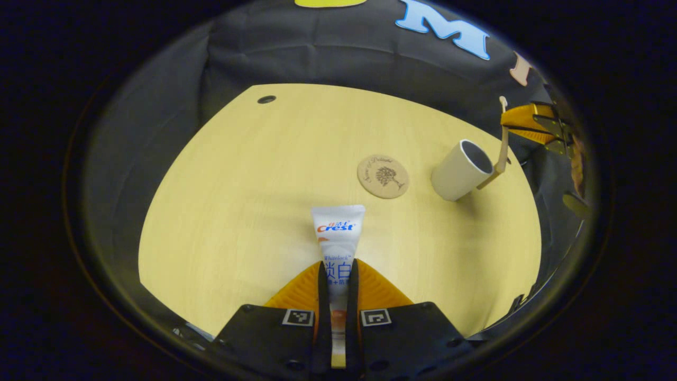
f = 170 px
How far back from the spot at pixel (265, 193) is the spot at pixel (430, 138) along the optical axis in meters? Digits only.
0.126
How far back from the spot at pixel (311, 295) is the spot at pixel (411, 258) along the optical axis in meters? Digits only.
0.136
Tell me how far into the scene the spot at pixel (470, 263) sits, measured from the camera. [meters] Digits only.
0.218
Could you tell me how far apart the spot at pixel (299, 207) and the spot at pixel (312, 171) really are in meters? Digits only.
0.079
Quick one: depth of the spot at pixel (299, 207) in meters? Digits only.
0.253
